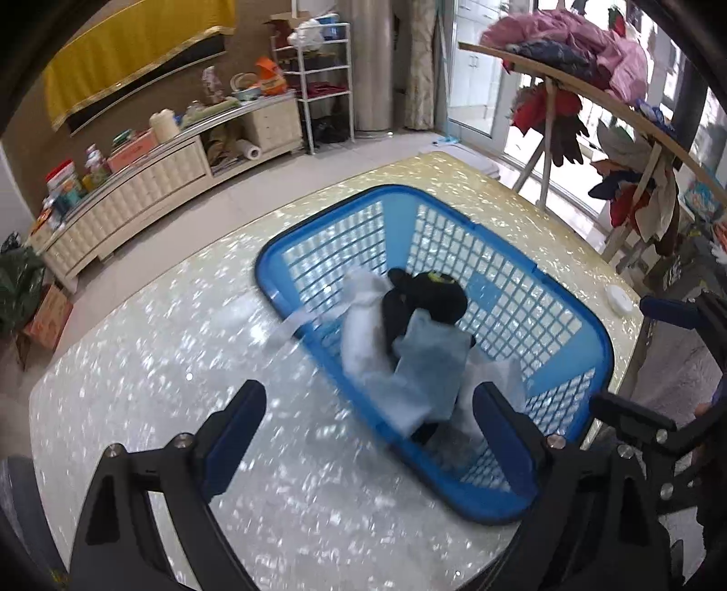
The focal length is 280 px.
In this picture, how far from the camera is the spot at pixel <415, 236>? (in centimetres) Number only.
29.1
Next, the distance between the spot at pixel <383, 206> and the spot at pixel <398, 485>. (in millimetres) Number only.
276
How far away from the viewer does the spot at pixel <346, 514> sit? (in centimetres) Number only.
20.8
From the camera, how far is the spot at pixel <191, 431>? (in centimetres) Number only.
24.9
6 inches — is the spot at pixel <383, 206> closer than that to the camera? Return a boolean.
False
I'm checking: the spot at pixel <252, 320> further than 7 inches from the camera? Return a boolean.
True
